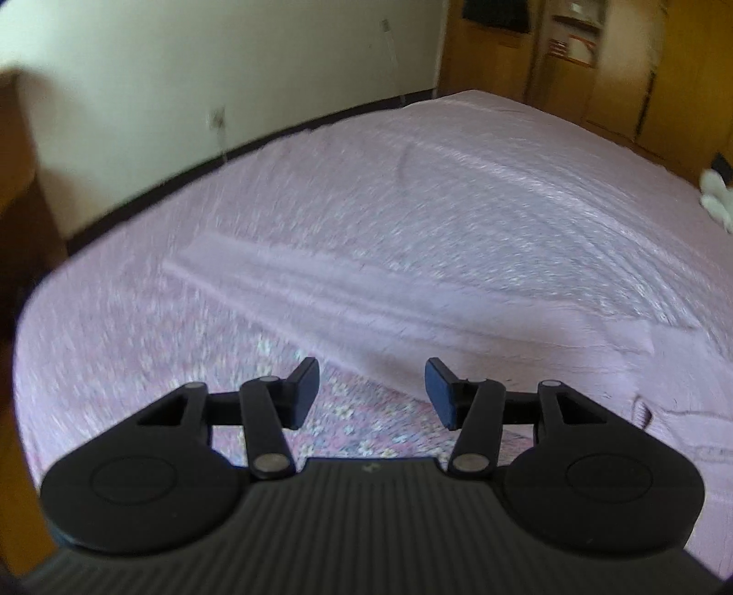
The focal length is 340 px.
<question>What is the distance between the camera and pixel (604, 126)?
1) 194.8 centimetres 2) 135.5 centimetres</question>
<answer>1</answer>
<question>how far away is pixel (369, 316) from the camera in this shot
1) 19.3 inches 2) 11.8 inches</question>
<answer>2</answer>
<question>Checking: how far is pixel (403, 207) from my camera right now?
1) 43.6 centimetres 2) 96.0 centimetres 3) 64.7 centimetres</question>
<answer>1</answer>
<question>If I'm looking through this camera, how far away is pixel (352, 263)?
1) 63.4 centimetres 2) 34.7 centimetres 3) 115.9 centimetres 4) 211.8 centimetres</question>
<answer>2</answer>
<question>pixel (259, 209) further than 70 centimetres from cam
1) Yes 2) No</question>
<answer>2</answer>
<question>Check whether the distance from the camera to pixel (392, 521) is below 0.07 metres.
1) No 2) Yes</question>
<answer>2</answer>
